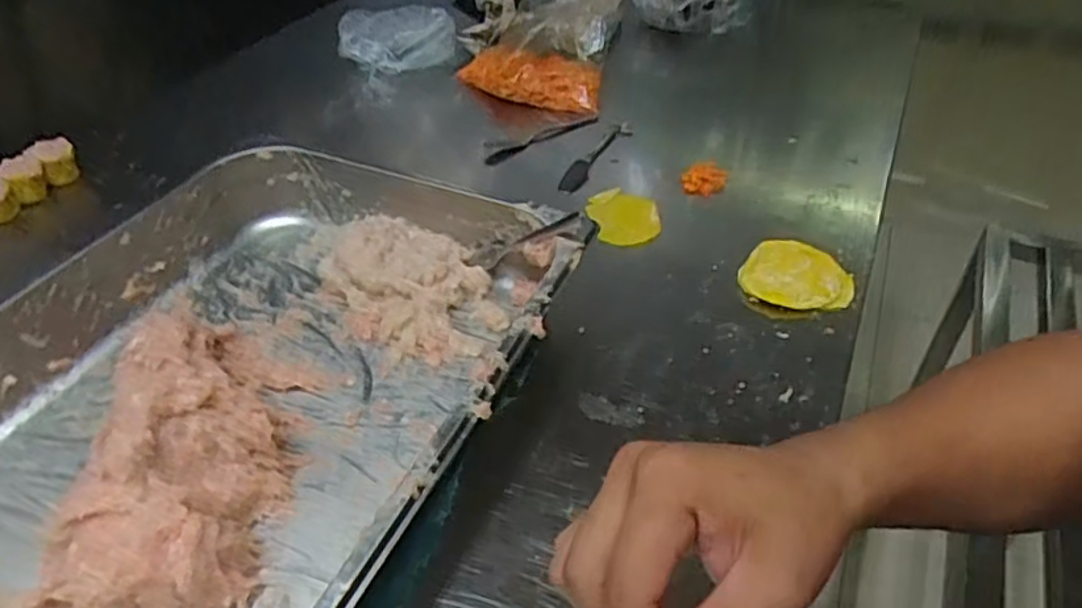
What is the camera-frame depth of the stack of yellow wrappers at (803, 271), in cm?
58.9
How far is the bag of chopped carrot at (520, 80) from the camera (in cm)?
82.7
